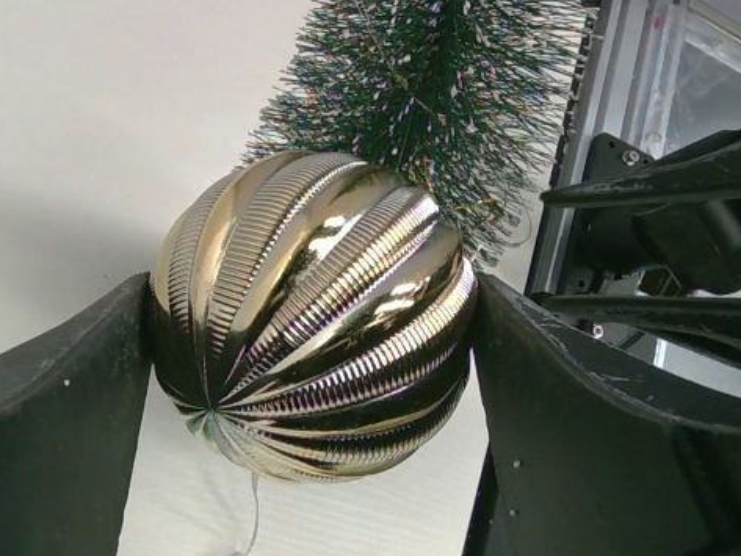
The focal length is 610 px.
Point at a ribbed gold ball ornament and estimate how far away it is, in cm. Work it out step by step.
Position in the image: (312, 314)
Edges: (312, 152), (312, 480)
Size in the image = 480 − 152 = 328 px
Real size ≈ 6.7 cm
Distance from the camera = focal length × real size / size in the image = 610 × 6.7 / 328 = 12.5 cm
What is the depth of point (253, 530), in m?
0.411
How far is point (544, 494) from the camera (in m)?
0.098
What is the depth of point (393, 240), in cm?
12.1
